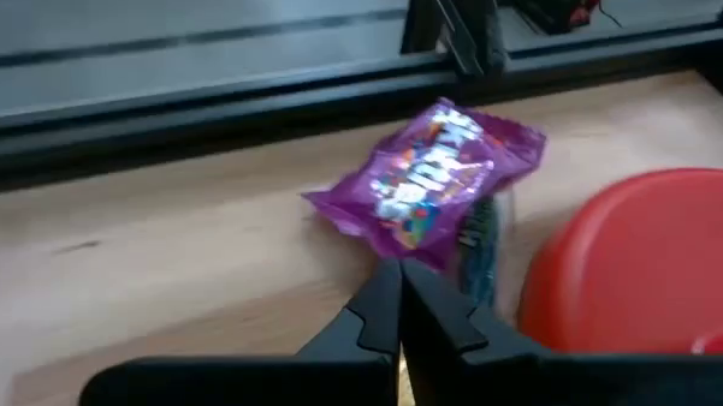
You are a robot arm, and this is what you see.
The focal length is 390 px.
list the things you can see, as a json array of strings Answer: ["purple packet", "dark packet", "red plastic object", "black gripper", "black rail", "wooden surface"]
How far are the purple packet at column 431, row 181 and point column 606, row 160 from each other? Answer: My estimate is 9.5cm.
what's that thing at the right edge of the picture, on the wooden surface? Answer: a rounded red plastic object
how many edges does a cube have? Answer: 12 edges
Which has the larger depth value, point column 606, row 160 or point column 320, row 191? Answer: Point column 606, row 160, I'd say.
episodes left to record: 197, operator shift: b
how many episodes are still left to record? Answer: 197 episodes
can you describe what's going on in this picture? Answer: a black gripper reaches in from the bottom toward a shiny purple packet on a light wooden surface. a dark packet is partly tucked under the purple one, and a rounded red object sits off to the side. a black metal rail runs along the back, and the image is a bit blurry.
